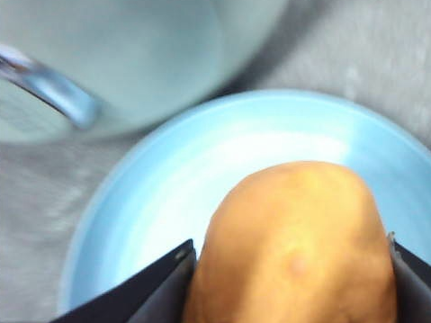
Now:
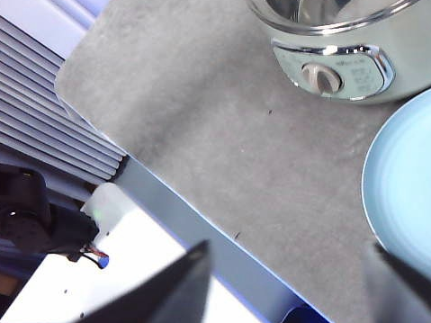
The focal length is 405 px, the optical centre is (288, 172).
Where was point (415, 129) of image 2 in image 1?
[171, 184]
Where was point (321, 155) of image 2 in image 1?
[7, 232]
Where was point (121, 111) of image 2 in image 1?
out of view
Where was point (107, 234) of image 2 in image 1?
out of view
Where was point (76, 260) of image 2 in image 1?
out of view
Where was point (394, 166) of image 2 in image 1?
[137, 258]
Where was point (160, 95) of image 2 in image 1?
out of view
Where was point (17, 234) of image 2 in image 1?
out of view
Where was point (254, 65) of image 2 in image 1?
out of view
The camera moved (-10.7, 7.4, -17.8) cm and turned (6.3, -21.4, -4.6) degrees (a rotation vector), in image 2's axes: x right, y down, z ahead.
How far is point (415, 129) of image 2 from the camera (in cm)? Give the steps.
Match in image 1: (171, 184)
Lens distortion: small
Without the rotation = (171, 184) rotated by (-6.3, 21.4, 4.6) degrees = (323, 225)
Disparity in y = 225 - 129 = 96 px
Pixels from centre = 225 - 172 = 53 px
Depth = (focal length * move down - pixels from centre * move ahead) / disparity = (405 * 7.4 - 53 * (-17.8)) / 96 = (2997 - (-943.4)) / 96 = 3940.4 / 96 = 41.0 cm
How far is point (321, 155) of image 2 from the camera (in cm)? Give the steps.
Match in image 1: (7, 232)
Lens distortion: small
Without the rotation = (7, 232) rotated by (-6.3, 21.4, 4.6) degrees = (184, 251)
Disparity in x = 184 - 321 = -137 px
Pixels from centre = 184 - 288 = -104 px
Depth = (focal length * move right - pixels from centre * move ahead) / disparity = (405 * (-10.7) - (-104) * (-17.8)) / (-137) = (-4333.5 - 1851.2) / (-137) = -6184.7 / (-137) = 45.1 cm
